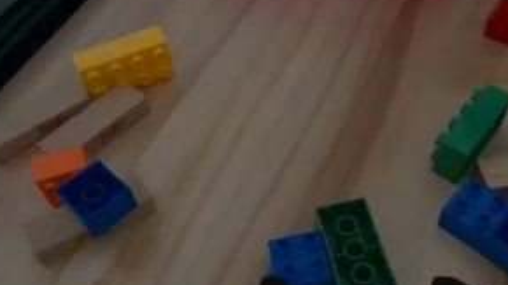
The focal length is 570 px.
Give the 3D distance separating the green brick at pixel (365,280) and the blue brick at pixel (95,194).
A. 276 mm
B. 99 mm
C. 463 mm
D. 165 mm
D
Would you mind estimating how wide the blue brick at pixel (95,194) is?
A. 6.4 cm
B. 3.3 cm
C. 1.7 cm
B
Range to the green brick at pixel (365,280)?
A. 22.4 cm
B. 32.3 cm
B
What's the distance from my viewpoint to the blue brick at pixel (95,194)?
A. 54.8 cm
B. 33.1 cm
B
